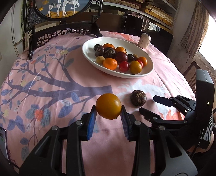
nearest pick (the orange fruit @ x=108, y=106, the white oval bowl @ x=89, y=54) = The orange fruit
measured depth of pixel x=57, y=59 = 9 inches
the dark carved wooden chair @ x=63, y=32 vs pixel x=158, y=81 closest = Pixel x=158, y=81
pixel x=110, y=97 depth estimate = 4 inches
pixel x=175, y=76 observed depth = 12 inches
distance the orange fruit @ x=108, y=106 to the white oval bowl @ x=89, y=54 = 8 inches
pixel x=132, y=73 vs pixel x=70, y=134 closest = Pixel x=70, y=134
